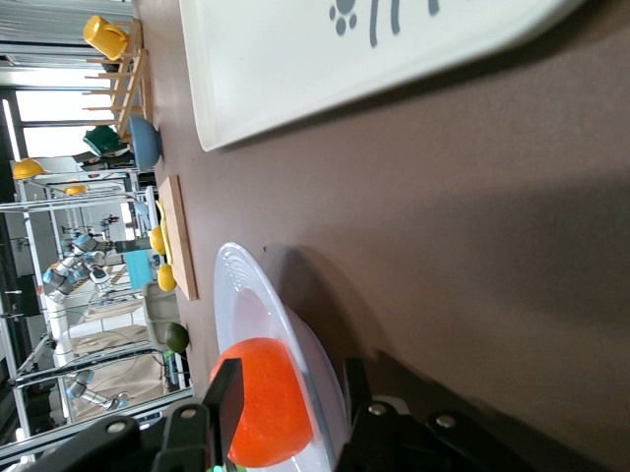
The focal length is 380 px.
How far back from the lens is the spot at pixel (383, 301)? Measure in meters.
0.156m
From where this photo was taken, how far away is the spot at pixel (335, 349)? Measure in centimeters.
20.5cm
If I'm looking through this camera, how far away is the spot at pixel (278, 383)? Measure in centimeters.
19.2cm
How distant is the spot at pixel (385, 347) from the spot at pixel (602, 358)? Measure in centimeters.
8.7cm
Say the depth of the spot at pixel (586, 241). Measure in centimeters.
8.1cm
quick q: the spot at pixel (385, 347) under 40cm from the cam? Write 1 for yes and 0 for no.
1
